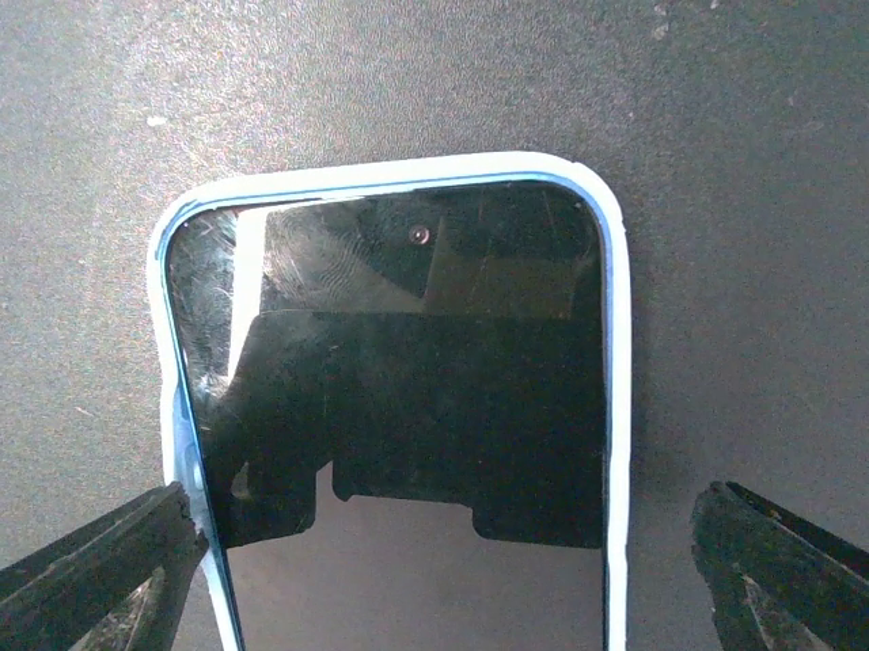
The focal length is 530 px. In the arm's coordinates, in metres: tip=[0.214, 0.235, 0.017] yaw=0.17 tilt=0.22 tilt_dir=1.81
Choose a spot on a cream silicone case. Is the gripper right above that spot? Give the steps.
Cream silicone case: at (327, 183)
Spot straight below the gripper: (444, 496)
Offset right in the image ≈ -0.019 m
Offset up in the image ≈ 0.057 m
Image right, in the arm's axes = (cos(yaw), sin(yaw)) = (cos(0.17), sin(0.17)) = (0.986, 0.169)
Image up, in the arm's axes = (-sin(yaw), cos(yaw)) = (-0.169, 0.986)
Move = offset right · image right + offset up · image up = -0.019 · (0.986, 0.169) + 0.057 · (-0.169, 0.986) = (-0.028, 0.053) m
Goal = tip + move = (0.214, 0.235) + (-0.028, 0.053) = (0.186, 0.288) m
Length of the move = √((-0.028)² + 0.053²) = 0.060 m
Lined up (within 0.02 m)? 0.060 ≥ 0.02, so no
